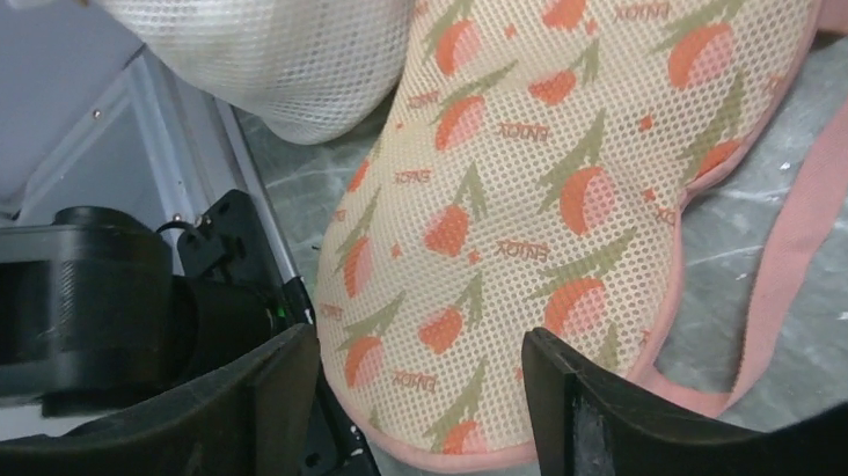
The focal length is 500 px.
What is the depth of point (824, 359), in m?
0.195
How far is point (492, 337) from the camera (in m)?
0.212
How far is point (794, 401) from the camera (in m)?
0.198
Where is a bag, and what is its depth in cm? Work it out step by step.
Position in the image: (578, 115)
Edge pixels: (326, 236), (825, 236)
Span in pixels = 825 − 326 = 499 px
Actual span ≈ 22.7 cm
Depth = focal length × actual span / span in pixels = 500 × 22.7 / 499 = 22.7 cm
